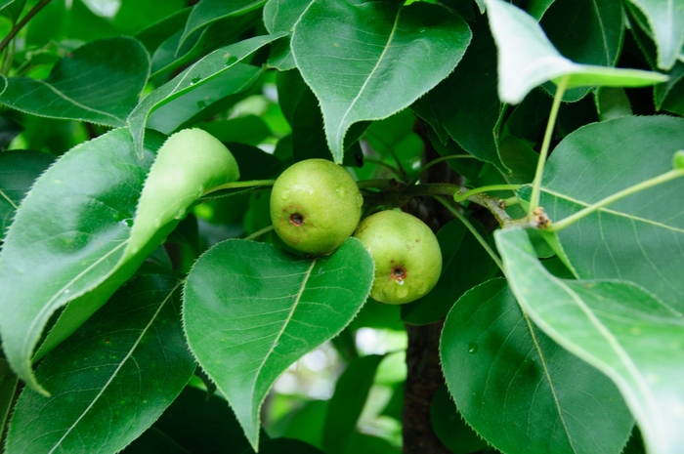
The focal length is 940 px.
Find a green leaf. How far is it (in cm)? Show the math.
Location: (267, 314)
Endpoints: (200, 363), (361, 244)
Size in the image = √((361 − 200)² + (363 − 244)²) = 200 px
True size ≈ 6.4 cm
Distance = focal length × true size ÷ size in the image = 940 × 6.4 ÷ 200 = 30.1 cm
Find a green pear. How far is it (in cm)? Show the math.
Location: (315, 206)
Endpoints: (307, 253), (323, 159)
Size in the image = √((323 − 307)² + (253 − 159)²) = 95 px
True size ≈ 3.3 cm
Distance = focal length × true size ÷ size in the image = 940 × 3.3 ÷ 95 = 32.7 cm
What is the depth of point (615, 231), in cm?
30.0
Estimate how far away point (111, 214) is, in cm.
31.7
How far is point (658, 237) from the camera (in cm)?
29.4
